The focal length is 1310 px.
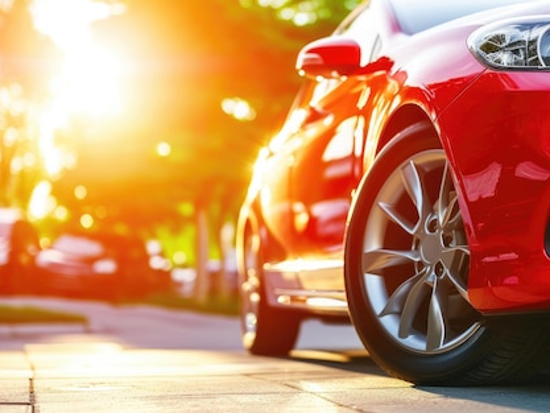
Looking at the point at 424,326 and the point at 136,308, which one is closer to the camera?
the point at 424,326

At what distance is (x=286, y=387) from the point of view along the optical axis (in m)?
4.34

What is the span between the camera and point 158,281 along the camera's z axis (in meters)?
38.0

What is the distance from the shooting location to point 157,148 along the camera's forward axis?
2301 centimetres

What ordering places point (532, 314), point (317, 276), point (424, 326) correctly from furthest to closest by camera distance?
point (317, 276)
point (424, 326)
point (532, 314)

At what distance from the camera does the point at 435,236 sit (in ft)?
13.8

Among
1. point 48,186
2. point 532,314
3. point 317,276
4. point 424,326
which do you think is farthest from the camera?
point 48,186

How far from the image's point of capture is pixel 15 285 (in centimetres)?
2285

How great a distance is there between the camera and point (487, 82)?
12.6 feet

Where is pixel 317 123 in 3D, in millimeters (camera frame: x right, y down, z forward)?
(189, -372, 5884)

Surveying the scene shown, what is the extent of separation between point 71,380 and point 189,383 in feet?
1.52

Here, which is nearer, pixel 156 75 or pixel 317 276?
pixel 317 276

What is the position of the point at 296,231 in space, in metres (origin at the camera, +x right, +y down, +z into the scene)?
(0.10, 0.12, 6.06)

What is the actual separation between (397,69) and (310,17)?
56.8 ft

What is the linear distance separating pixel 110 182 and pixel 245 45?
712 centimetres

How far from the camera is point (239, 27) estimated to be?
20.6 m

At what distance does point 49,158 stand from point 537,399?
113ft

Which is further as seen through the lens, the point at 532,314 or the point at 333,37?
the point at 333,37

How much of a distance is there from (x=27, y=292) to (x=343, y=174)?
18833 mm

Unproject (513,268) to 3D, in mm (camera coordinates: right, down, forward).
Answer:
(673, 175, 3683)

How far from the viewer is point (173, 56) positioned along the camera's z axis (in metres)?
20.8

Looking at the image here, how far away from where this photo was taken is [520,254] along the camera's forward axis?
3.66 metres

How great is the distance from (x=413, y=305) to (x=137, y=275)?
2717 cm
